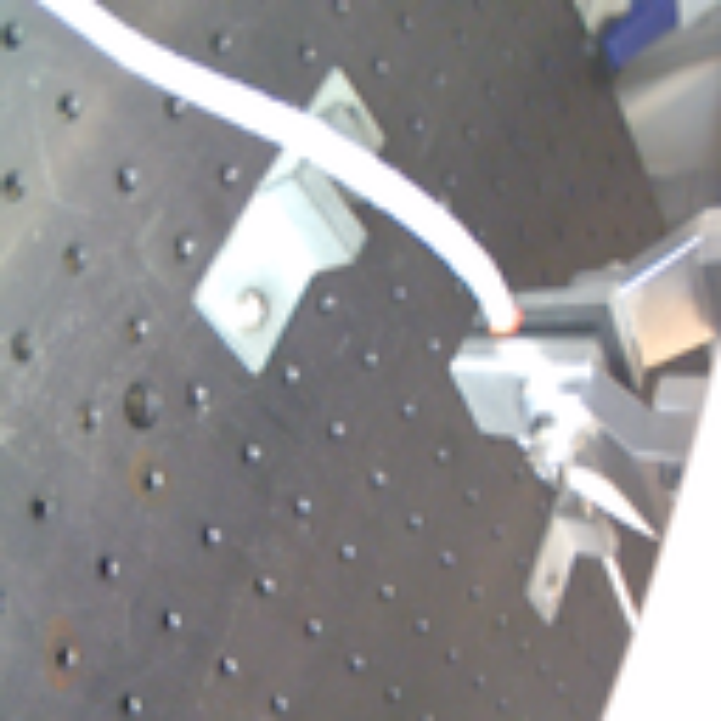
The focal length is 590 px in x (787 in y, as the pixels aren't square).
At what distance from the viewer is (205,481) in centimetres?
18.7

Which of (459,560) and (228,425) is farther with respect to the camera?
(459,560)

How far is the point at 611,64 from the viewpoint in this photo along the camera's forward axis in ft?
1.13

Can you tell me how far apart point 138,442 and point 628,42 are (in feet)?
1.11

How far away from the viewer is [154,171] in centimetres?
17.6

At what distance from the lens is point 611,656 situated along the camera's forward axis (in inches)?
13.79

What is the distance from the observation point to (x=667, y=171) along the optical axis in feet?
2.53

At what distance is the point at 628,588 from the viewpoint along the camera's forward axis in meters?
0.35

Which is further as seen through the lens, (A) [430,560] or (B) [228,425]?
(A) [430,560]

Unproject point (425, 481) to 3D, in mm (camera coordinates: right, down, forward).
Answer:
(29, 39, 245)

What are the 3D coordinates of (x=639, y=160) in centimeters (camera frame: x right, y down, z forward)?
(19.9, -10.5, 37.6)

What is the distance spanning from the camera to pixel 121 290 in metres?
0.17

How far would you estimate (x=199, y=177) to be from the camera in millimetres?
186

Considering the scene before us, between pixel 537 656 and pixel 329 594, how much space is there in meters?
0.15

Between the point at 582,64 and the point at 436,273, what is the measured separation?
173mm

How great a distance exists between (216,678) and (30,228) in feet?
0.41

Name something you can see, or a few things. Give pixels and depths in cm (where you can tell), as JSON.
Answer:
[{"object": "cable", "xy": [346, 177]}, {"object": "bracket", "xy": [290, 245], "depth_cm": 20.3}]

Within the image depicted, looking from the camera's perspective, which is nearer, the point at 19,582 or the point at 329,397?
the point at 19,582
